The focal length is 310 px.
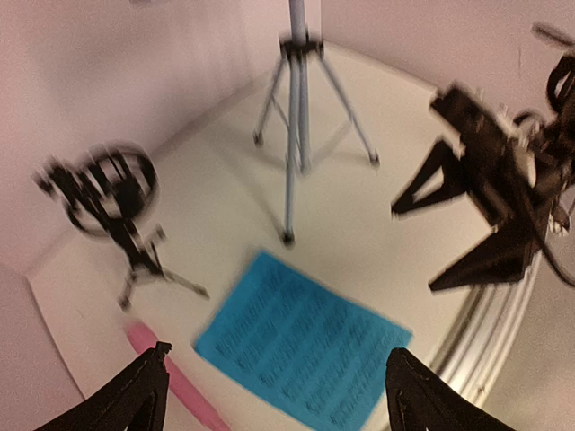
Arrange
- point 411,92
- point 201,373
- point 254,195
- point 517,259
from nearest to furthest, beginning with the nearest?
point 517,259, point 201,373, point 254,195, point 411,92

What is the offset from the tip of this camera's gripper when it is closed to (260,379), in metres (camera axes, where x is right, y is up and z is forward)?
(-0.028, -0.212, 0.334)

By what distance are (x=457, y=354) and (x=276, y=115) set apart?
2.256 feet

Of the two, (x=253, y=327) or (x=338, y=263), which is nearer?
(x=253, y=327)

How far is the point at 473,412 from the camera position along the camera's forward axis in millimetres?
51

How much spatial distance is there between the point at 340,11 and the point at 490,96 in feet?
1.728

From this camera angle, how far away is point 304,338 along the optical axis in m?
0.459

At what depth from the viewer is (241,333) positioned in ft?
1.553

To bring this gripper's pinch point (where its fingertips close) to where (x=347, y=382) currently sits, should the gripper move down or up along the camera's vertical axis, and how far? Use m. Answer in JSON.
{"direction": "down", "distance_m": 0.211}

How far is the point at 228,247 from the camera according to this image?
571 millimetres

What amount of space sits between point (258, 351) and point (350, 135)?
1.729ft

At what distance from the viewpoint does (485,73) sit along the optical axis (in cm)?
63.7

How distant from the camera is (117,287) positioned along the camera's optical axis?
542 millimetres

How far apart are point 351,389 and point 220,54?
2.485 feet

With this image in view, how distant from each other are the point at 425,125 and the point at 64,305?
0.967 meters

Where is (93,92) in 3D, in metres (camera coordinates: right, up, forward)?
(-0.362, 0.231, 0.489)

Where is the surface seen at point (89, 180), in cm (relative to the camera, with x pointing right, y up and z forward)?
(-20.0, 3.1, 27.9)

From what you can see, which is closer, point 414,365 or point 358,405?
point 414,365

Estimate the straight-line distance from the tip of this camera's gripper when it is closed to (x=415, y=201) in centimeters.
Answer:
24.8

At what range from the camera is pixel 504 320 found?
0.414 m

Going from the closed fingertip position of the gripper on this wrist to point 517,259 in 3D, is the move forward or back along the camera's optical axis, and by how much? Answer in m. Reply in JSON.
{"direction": "forward", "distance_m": 0.088}

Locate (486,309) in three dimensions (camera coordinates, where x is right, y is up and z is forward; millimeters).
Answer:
(367, -175, 434)

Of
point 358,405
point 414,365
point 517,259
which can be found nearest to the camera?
point 414,365

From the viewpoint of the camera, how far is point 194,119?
73.5 cm

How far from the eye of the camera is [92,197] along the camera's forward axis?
274 millimetres

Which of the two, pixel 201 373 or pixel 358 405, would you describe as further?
pixel 201 373

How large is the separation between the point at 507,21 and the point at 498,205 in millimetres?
660
